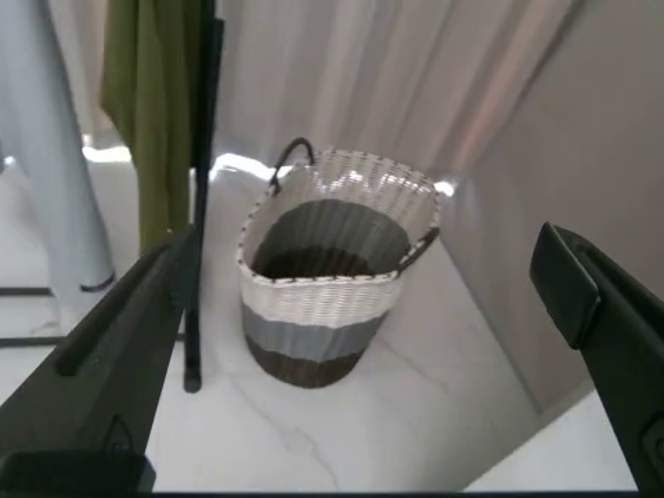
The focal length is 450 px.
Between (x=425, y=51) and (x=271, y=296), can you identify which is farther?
(x=425, y=51)

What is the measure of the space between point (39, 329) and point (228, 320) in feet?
1.422

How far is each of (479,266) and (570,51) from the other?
2.285 feet

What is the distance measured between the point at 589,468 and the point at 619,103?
3.367ft

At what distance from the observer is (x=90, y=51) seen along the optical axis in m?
1.258

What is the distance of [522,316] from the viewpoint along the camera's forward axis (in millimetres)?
1314

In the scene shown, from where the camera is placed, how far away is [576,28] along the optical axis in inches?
50.33

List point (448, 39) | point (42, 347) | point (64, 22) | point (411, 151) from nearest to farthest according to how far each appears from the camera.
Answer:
point (42, 347)
point (64, 22)
point (448, 39)
point (411, 151)

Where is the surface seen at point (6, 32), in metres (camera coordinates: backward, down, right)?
(-0.482, -0.236, -0.355)

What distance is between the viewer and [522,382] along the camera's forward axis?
4.200 feet

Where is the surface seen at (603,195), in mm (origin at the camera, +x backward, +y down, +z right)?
(-1133, -137, 698)

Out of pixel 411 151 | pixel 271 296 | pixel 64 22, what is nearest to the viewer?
pixel 271 296

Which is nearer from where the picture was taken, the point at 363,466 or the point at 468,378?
the point at 363,466

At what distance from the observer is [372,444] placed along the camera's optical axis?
1043mm

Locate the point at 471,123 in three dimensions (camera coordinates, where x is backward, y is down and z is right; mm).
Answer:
(-1653, -466, 518)

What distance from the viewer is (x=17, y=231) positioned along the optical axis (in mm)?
1197

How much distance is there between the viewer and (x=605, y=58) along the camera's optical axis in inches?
46.40

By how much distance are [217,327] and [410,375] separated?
526mm

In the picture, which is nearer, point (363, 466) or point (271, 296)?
point (271, 296)

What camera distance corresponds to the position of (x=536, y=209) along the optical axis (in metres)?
1.320

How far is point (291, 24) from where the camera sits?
1.297 meters

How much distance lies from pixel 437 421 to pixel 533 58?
47.42 inches

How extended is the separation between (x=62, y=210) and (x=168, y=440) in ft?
1.781
